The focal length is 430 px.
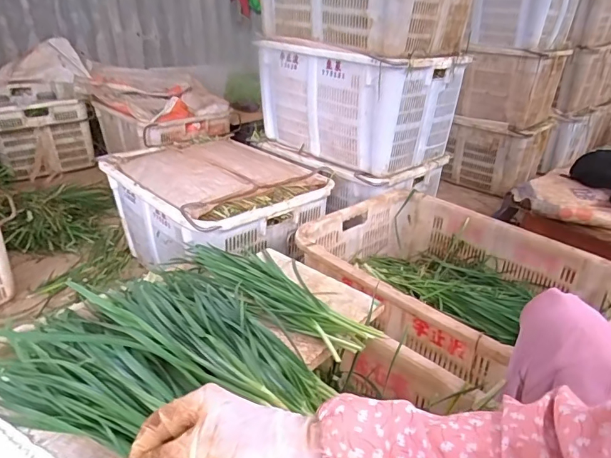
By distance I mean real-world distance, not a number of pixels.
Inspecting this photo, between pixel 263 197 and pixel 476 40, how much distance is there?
1875mm

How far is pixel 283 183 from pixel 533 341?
898 mm

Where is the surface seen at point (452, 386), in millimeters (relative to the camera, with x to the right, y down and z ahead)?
(218, 232, 626)

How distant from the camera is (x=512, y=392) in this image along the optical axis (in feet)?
1.852

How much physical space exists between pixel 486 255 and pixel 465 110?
1.498m

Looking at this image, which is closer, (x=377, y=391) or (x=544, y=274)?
(x=377, y=391)

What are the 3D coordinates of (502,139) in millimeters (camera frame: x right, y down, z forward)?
(1105, -501, 2351)

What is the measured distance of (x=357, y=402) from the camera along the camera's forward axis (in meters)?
0.337

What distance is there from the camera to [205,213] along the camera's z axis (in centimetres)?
115.4

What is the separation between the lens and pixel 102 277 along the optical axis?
1.603 m

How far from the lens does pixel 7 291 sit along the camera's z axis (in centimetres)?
149.7

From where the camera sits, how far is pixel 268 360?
0.584 metres

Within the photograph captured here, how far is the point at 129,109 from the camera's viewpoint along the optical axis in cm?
234.2

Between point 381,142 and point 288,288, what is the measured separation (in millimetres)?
780

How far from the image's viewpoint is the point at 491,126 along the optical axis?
240.7cm

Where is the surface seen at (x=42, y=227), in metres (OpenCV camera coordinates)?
(-1.031, -0.006, 1.819)

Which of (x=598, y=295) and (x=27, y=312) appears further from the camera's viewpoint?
(x=27, y=312)

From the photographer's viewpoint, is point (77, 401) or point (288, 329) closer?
point (77, 401)

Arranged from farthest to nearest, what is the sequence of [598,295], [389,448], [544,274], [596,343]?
[544,274]
[598,295]
[596,343]
[389,448]

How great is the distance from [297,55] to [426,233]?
76.5cm

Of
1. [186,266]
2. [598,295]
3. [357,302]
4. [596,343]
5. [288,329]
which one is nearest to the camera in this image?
[596,343]

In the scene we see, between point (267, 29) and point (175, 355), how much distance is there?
1.388 m

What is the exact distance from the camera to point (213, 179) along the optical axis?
1.303m
